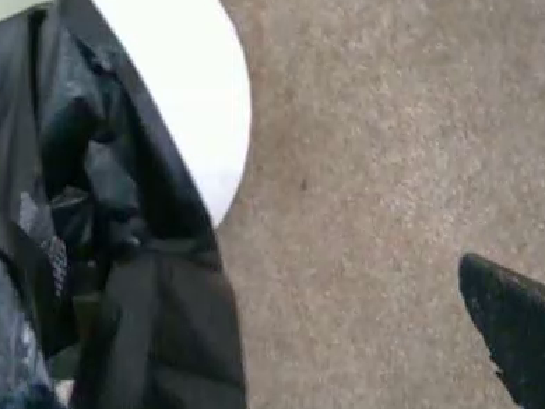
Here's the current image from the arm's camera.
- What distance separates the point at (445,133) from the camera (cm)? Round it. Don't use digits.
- Thirty-six centimetres.
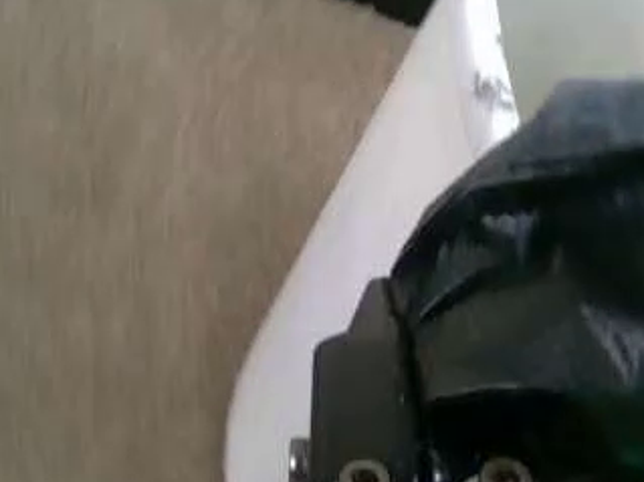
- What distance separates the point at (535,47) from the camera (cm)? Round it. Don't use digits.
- Thirty-three centimetres.
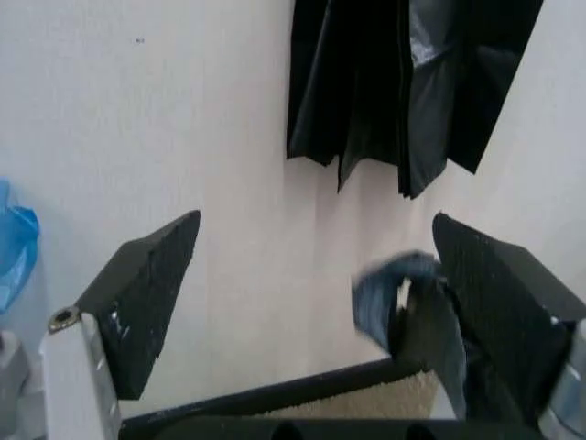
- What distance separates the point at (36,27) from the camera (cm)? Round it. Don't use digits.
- Twenty-seven centimetres.
